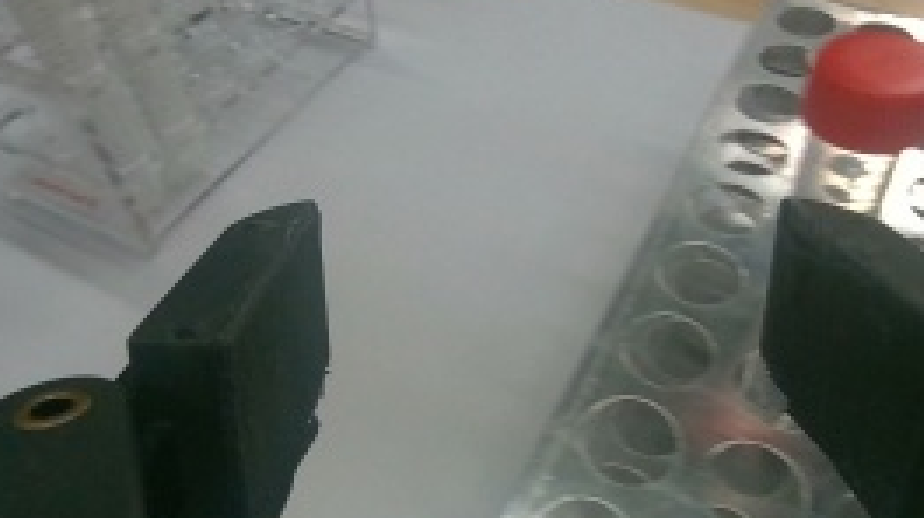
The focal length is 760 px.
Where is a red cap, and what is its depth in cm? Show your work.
Location: (876, 82)
Endpoints: (853, 148), (896, 33)
Apparent size = √((896 - 853)² + (148 - 33)²) = 123 px
True size ≈ 2.0 cm
Depth = focal length · true size / apparent size = 760 · 2.0 / 123 = 12.4 cm
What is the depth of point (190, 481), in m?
0.074
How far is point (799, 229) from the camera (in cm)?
9.6
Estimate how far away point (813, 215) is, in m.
0.096
